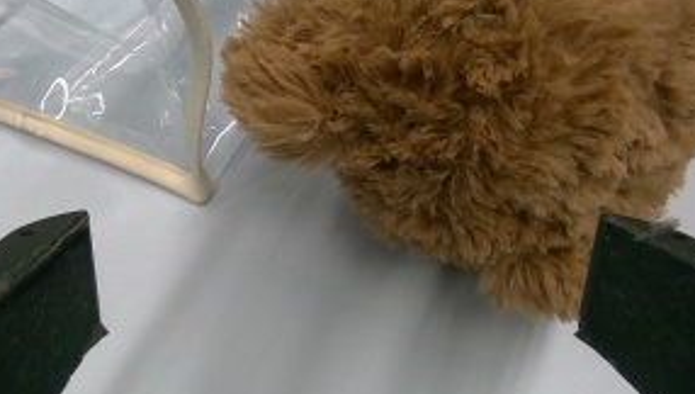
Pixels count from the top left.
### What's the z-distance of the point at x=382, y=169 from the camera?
~0.147 m

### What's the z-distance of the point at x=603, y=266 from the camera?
~0.086 m

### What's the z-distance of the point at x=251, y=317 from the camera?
~0.210 m

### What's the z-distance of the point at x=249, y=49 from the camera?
~0.158 m

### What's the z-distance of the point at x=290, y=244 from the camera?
~0.227 m

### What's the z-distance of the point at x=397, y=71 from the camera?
~0.130 m

